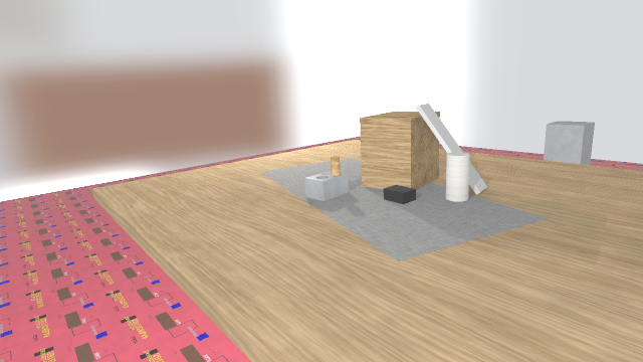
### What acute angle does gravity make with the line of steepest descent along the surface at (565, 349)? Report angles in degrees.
Roughly 90 deg

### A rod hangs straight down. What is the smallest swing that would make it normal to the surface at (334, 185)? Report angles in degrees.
Roughly 90 deg

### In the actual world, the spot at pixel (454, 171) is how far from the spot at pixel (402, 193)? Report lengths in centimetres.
Roughly 9.4 cm

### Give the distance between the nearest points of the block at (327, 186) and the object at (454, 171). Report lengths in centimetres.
Roughly 18.3 cm

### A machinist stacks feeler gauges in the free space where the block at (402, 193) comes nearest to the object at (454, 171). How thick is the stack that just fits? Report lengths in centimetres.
Roughly 5.2 cm

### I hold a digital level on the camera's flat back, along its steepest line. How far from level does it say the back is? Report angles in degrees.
Roughly 76 deg

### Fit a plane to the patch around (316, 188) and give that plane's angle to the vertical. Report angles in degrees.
Roughly 0 deg

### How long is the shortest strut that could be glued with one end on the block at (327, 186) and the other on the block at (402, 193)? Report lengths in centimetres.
Roughly 8.4 cm

